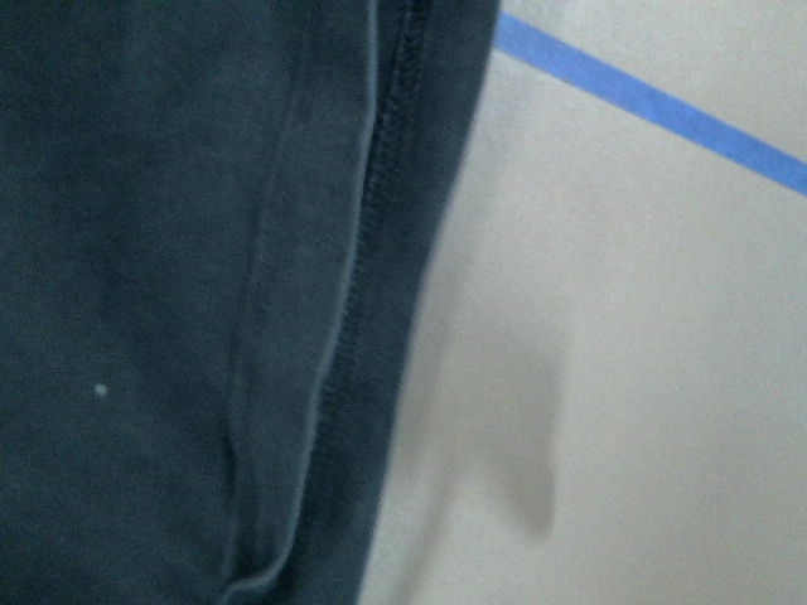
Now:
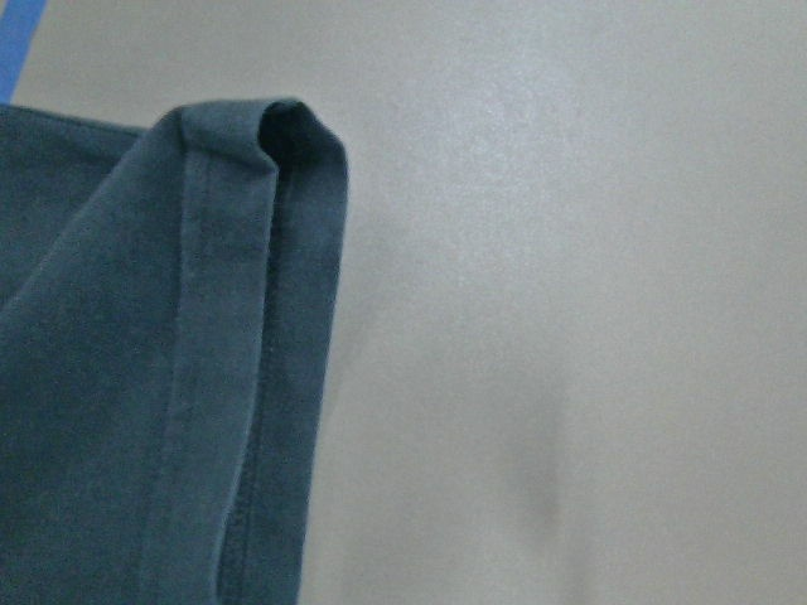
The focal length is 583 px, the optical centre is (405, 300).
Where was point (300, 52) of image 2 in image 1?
out of view
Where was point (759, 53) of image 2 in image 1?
out of view
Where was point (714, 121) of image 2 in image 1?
out of view
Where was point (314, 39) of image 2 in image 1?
out of view
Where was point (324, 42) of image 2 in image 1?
out of view
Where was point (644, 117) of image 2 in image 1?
out of view
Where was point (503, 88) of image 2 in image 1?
out of view
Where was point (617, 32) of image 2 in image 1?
out of view
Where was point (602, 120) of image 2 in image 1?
out of view
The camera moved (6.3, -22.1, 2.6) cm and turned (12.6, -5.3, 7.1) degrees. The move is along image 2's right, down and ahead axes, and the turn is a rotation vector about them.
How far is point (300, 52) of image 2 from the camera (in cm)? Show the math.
In image 1: out of view, so can't triangulate
Estimated depth: about 18.6 cm
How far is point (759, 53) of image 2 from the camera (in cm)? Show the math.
In image 1: out of view, so can't triangulate
Estimated depth: about 22.4 cm
